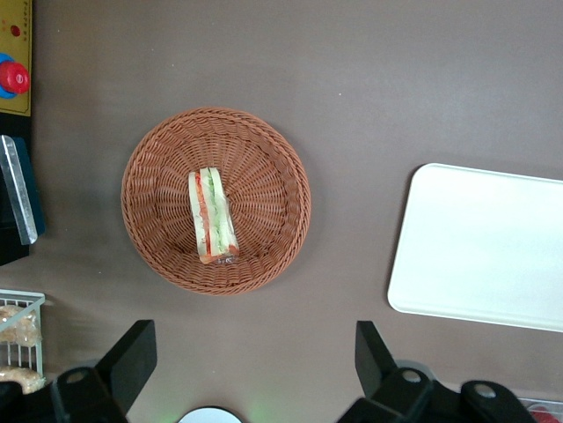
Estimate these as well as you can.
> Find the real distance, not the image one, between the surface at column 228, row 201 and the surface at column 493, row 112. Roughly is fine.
Roughly 45 centimetres.
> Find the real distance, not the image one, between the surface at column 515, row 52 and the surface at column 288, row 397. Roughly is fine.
Roughly 71 centimetres.
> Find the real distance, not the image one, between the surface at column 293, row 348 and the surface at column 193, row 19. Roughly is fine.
Roughly 58 centimetres.
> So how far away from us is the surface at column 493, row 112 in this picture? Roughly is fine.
Roughly 54 centimetres.
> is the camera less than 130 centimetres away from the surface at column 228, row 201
Yes.
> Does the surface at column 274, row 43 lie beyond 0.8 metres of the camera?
No.
